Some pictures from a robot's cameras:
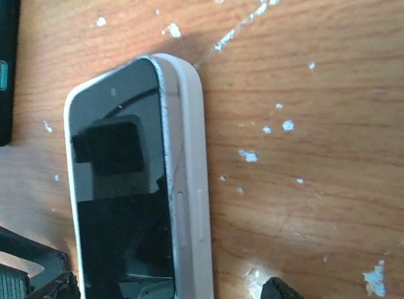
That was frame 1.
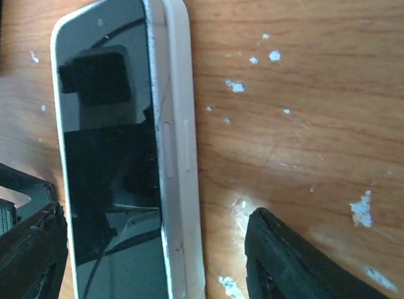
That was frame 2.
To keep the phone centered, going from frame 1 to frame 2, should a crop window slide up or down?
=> up
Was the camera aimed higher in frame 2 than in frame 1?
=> no
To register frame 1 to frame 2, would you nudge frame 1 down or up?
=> up
